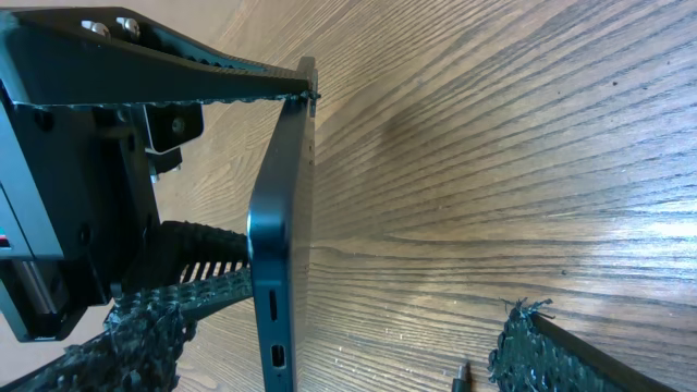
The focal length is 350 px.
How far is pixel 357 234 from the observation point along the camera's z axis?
0.907 feet

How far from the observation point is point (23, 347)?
2.138ft

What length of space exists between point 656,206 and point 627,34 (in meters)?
0.078

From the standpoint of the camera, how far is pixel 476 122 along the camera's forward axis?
8.27 inches

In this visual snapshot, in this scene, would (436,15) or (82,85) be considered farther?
(436,15)

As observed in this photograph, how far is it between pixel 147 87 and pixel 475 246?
176 millimetres

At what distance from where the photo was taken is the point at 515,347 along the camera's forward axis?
8.9cm

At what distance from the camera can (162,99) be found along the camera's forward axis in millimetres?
101

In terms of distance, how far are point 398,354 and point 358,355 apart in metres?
0.039

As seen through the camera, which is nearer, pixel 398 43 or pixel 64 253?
pixel 64 253

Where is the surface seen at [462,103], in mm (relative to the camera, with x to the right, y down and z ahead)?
(72, -56, 219)

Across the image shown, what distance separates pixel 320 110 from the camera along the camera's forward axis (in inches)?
13.16

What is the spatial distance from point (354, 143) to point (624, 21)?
0.182 m

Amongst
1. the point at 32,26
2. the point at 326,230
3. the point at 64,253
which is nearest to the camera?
the point at 32,26

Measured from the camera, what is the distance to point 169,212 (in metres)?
0.698

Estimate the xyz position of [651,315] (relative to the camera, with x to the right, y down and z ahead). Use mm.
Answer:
(123, 49, 141)

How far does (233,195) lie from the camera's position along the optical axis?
0.466 m
